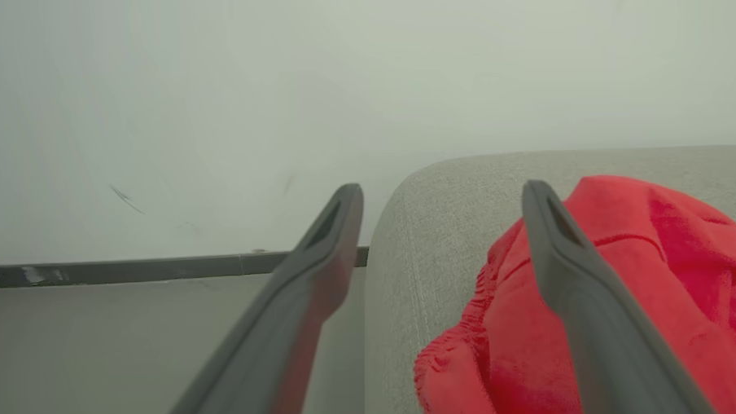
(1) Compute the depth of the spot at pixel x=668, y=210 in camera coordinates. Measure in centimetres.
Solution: Close to 14.8 cm.
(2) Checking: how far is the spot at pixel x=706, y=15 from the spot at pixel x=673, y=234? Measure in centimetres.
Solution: About 63.1 cm, straight-line.
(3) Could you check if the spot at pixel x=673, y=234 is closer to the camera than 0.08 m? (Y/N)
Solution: N
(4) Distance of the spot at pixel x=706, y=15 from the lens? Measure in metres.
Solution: 0.543 m.
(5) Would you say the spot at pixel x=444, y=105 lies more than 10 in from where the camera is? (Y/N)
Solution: Y
